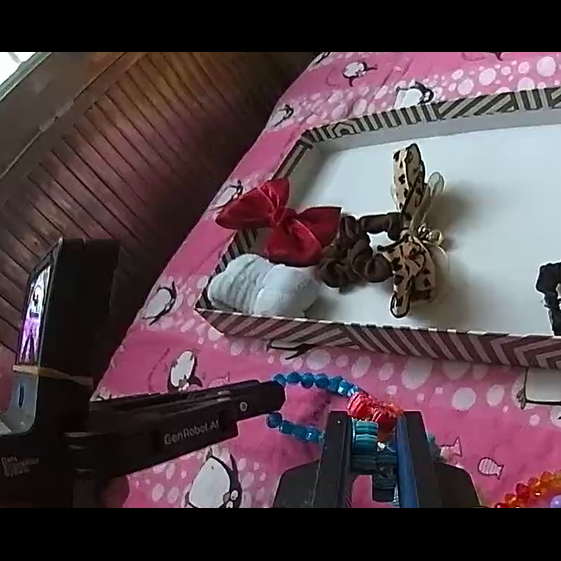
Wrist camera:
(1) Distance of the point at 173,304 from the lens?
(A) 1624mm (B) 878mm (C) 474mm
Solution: C
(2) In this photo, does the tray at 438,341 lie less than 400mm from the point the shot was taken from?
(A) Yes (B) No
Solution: A
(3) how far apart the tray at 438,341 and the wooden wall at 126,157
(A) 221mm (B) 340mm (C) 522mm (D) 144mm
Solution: C
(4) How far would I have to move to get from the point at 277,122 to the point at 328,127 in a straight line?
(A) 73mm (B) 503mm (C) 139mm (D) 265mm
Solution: C
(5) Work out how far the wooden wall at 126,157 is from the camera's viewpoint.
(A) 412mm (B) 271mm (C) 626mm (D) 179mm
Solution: C
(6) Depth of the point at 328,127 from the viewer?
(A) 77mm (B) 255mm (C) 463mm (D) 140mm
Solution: C
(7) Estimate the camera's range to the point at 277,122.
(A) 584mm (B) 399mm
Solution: A
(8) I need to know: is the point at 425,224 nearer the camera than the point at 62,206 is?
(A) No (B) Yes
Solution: B
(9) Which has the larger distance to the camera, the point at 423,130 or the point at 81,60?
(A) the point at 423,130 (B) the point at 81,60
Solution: B
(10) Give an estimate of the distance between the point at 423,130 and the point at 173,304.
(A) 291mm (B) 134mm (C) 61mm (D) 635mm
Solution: A
